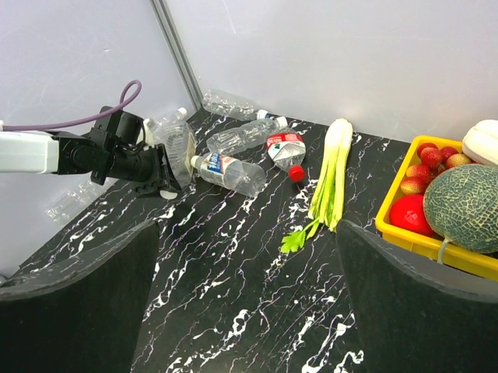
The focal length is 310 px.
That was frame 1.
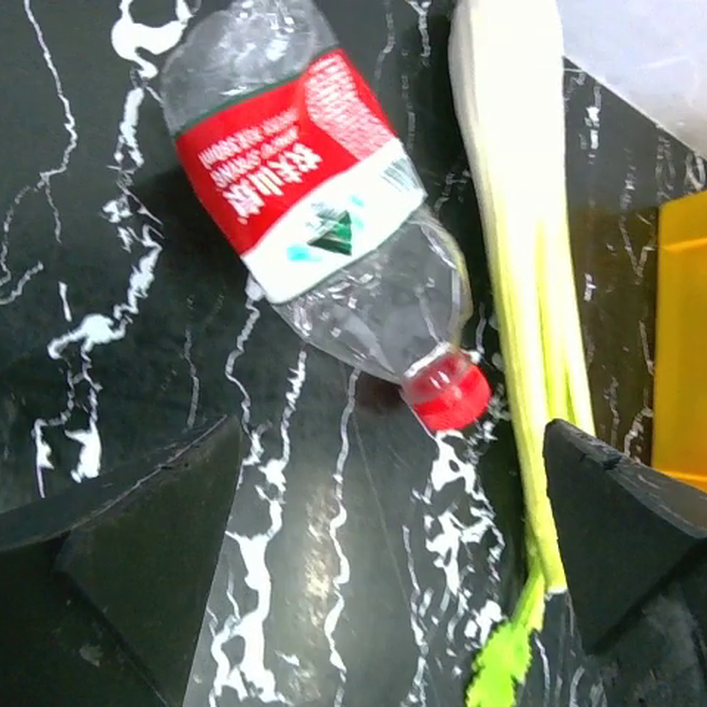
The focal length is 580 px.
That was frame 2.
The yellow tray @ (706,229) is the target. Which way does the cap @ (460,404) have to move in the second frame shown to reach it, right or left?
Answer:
right
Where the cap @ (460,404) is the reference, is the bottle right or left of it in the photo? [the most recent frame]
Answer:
left
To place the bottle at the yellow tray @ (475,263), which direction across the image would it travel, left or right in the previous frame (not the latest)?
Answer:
right
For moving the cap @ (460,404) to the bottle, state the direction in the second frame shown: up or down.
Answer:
up
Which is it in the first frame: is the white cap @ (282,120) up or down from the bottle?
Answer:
up
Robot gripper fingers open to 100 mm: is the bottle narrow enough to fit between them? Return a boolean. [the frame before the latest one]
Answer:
true
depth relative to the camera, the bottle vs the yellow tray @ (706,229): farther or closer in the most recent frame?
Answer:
closer
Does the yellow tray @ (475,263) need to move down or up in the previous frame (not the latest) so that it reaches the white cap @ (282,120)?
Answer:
up
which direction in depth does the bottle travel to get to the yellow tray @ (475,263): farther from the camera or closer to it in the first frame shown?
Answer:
closer
